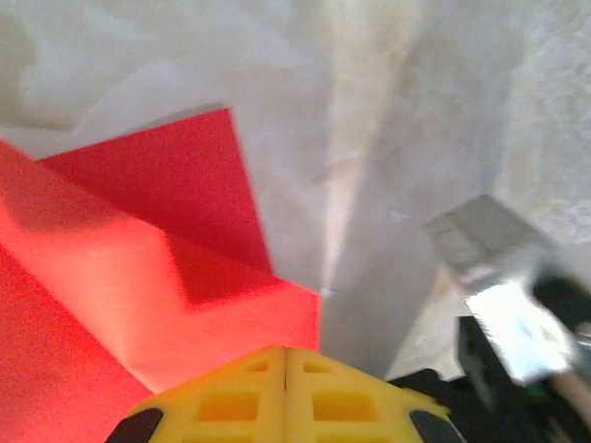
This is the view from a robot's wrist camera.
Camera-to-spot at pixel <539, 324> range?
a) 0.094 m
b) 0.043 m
a) 0.094 m
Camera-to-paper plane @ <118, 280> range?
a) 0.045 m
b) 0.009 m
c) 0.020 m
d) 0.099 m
d) 0.099 m
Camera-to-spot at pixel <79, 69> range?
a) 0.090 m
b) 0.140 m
a) 0.090 m
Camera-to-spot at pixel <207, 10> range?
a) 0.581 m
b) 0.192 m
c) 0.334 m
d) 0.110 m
d) 0.110 m
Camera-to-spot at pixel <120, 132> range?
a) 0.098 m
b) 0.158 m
a) 0.098 m
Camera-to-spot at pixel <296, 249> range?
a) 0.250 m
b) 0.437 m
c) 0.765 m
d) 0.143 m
d) 0.143 m
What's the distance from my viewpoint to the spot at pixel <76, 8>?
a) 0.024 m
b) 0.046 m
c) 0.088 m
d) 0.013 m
c) 0.088 m
